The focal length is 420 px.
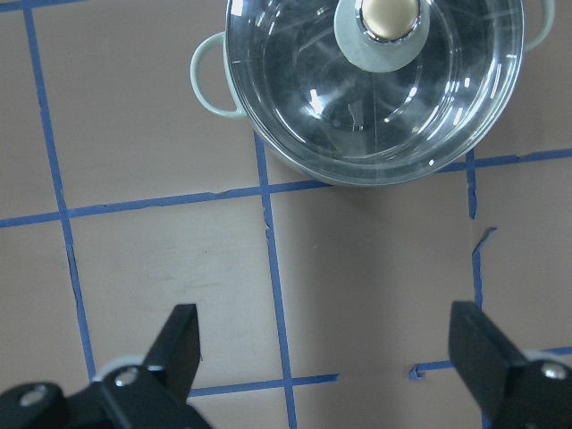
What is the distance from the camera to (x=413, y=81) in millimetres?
410

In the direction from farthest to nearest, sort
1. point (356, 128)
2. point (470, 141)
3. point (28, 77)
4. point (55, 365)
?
point (55, 365) → point (28, 77) → point (356, 128) → point (470, 141)

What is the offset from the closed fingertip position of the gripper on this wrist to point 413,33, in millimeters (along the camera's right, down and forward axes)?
(68, -158, 118)

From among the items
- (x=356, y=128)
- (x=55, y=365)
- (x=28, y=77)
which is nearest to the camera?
(x=356, y=128)

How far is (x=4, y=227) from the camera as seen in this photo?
1.606 ft

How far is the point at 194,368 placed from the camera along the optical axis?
13.7cm

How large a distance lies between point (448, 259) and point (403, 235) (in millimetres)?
61

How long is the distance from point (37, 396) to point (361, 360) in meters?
0.459

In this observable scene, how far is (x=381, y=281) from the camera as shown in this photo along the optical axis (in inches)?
19.50

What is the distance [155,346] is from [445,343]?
1.521ft

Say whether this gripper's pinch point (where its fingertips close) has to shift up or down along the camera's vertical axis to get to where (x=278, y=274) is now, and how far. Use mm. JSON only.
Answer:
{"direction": "down", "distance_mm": 35}

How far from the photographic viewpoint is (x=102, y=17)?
0.463 metres

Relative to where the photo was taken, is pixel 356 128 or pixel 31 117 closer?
pixel 356 128

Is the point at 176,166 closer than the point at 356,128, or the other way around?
the point at 356,128

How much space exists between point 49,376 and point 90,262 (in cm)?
15.6

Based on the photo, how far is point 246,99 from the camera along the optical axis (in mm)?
340

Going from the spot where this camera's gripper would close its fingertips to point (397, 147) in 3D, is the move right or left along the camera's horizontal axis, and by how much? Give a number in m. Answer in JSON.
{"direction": "right", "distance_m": 0.092}

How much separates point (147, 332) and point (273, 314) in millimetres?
154

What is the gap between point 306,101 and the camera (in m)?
0.415

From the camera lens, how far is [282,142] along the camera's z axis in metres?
0.345

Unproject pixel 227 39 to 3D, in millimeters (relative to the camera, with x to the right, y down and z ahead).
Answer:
(-53, -139, 335)

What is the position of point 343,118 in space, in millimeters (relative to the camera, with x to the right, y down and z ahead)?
(51, -95, 420)

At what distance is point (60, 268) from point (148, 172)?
0.520 ft

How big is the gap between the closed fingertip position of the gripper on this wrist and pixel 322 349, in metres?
0.369

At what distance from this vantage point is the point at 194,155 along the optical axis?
48.0 cm

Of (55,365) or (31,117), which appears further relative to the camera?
(55,365)

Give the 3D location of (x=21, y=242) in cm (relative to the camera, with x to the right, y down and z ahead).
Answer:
(-32.2, 3.5, 49.2)
